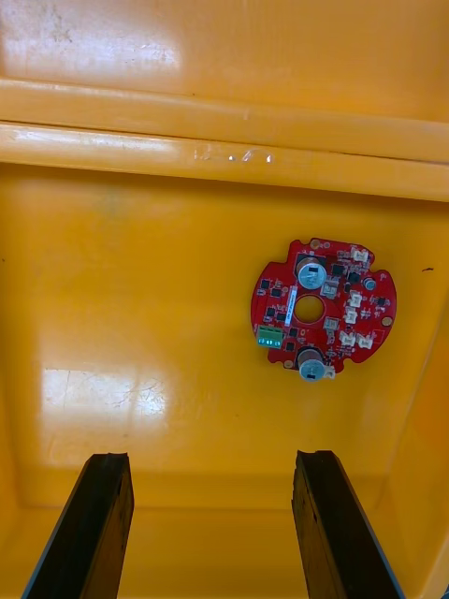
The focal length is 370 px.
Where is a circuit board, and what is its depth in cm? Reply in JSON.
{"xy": [357, 311], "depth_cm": 23.1}
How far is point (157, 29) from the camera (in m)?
0.18
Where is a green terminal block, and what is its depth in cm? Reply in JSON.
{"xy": [275, 338], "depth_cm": 23.2}
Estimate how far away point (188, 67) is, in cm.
19.2
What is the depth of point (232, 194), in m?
0.21
